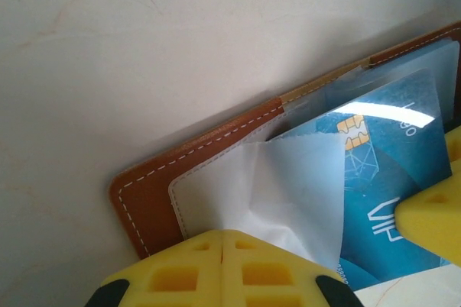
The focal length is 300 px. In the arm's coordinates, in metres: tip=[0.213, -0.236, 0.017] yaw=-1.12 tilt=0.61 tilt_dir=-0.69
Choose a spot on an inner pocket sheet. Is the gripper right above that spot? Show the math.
Inner pocket sheet: pixel (278, 180)
Spot straight below the gripper: (213, 238)
Offset right in the image ≈ 0.020 m
Offset up in the image ≈ 0.018 m
Image right, in the arm's axes = (cos(yaw), sin(yaw)) = (cos(-1.12), sin(-1.12)) = (0.436, -0.900)
Image up, in the arm's axes = (-sin(yaw), cos(yaw)) = (0.900, 0.436)
Move = offset right × image right + offset up × image up = 0.020 × (0.436, -0.900) + 0.018 × (0.900, 0.436) = (0.025, -0.010) m
Target = tip + move = (0.213, -0.236) + (0.025, -0.010) = (0.238, -0.246) m
Distance to move = √(0.025² + (-0.010)²) = 0.027 m
Lined up (within 0.02 m)? 0.027 ≥ 0.02, so no
